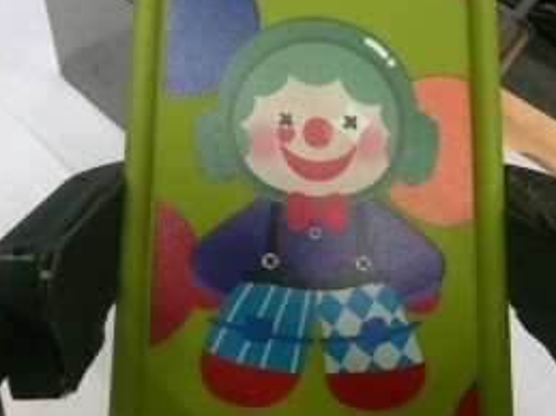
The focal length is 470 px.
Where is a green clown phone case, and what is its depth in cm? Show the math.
Pixel: (310, 307)
Endpoints: (125, 167), (501, 167)
Size in the image = 501 − 125 = 376 px
True size ≈ 6.6 cm
Depth = focal length × true size ÷ size in the image = 470 × 6.6 ÷ 376 = 8.2 cm
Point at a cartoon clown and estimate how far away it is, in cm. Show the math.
Pixel: (320, 269)
Endpoints: (315, 351), (321, 19)
Size in the image = √((321 − 315)² + (351 − 19)²) = 332 px
True size ≈ 5.9 cm
Depth = focal length × true size ÷ size in the image = 470 × 5.9 ÷ 332 = 8.4 cm
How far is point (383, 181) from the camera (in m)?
0.08
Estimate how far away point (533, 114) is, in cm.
40.7
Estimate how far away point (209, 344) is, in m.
0.08
